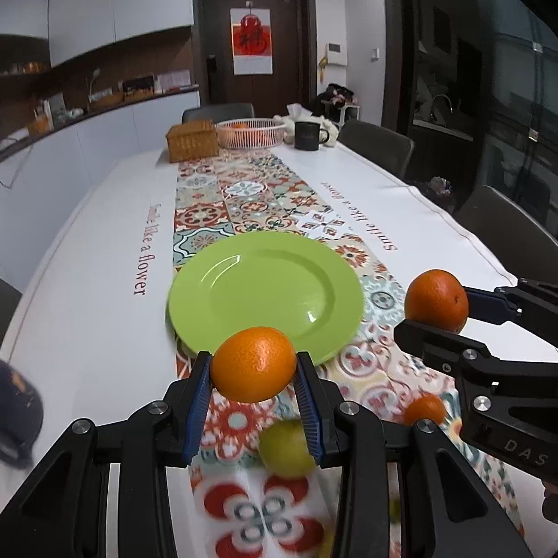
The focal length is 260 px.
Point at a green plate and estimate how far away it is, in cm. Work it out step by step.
Location: (285, 281)
Endpoints: (172, 285), (362, 304)
Size in pixels = sqrt((362 - 172)**2 + (304 - 285)**2) = 191 px
Physical size ~ 21.6 cm
Depth = focal length * physical size / size in pixels = 260 * 21.6 / 191 = 29.4 cm
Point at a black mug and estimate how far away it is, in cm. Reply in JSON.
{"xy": [307, 132], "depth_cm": 72.1}
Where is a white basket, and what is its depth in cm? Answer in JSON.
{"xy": [261, 132], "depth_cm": 75.0}
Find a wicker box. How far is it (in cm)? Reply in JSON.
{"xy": [192, 140], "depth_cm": 69.0}
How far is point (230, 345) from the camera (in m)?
0.110
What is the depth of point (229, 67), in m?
1.574
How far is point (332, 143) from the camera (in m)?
0.806
